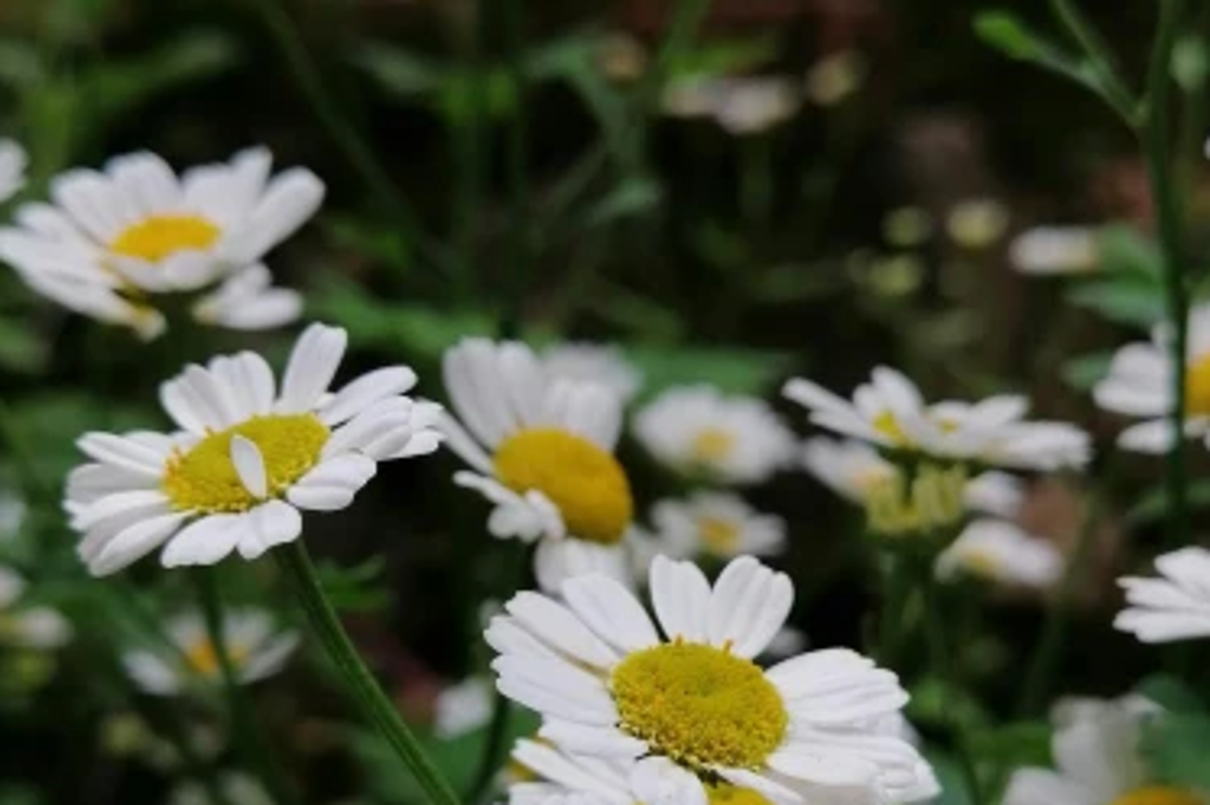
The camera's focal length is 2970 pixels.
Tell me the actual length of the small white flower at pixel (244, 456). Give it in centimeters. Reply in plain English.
It's about 1.8 centimeters long.

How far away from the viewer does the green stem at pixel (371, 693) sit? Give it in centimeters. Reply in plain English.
13.8 centimeters from the camera.

